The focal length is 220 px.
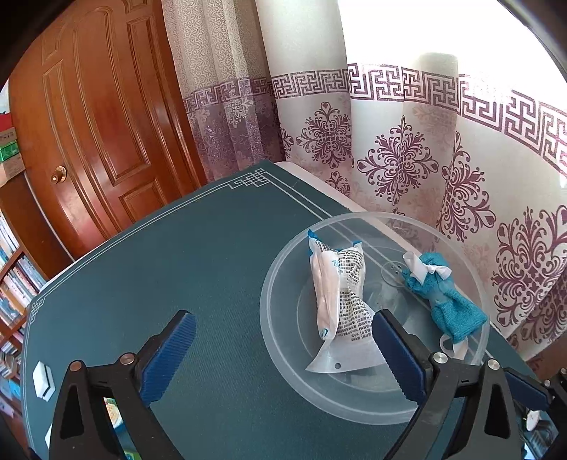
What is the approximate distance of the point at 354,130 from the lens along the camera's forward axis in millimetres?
249

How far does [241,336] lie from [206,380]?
0.059 metres

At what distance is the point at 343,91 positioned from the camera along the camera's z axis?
0.323 metres

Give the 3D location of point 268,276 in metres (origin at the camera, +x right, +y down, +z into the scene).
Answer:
(-0.016, 0.027, 0.208)

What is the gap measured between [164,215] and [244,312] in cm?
29.2

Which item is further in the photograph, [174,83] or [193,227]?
[174,83]

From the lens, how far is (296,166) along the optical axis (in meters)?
0.449

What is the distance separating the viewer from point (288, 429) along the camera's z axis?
0.133 meters

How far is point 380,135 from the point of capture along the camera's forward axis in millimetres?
234

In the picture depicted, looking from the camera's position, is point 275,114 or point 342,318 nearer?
point 342,318

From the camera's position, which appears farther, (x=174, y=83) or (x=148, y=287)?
(x=174, y=83)

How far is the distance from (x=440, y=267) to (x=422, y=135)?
20.2 centimetres

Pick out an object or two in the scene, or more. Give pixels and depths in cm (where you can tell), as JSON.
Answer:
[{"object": "clear round plastic bowl", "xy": [273, 346]}, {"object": "wooden door", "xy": [99, 124]}, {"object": "small white block", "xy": [42, 382]}, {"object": "mat", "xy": [159, 264], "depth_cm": 29.1}, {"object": "white printed packet", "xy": [337, 290], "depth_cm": 17.5}]

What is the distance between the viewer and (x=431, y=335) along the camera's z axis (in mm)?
166

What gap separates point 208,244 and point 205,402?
214mm

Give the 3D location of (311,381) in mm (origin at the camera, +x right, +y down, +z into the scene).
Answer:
(19, 97, 138)

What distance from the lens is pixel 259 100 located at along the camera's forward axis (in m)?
0.453

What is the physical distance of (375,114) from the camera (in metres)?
0.215
